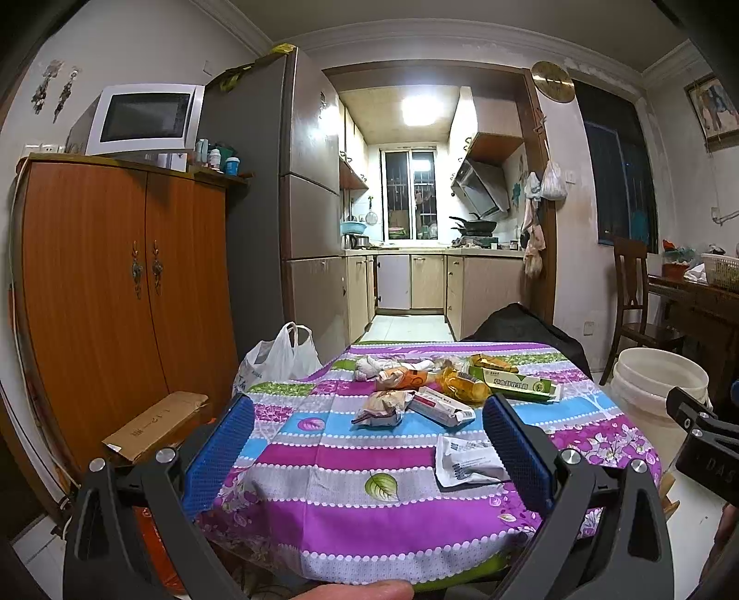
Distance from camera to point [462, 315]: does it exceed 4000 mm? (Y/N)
N

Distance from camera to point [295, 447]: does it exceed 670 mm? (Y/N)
N

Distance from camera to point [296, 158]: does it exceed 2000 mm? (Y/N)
N

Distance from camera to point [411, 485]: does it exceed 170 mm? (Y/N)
Y

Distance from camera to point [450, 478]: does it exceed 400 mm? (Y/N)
N

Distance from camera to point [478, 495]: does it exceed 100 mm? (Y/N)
Y

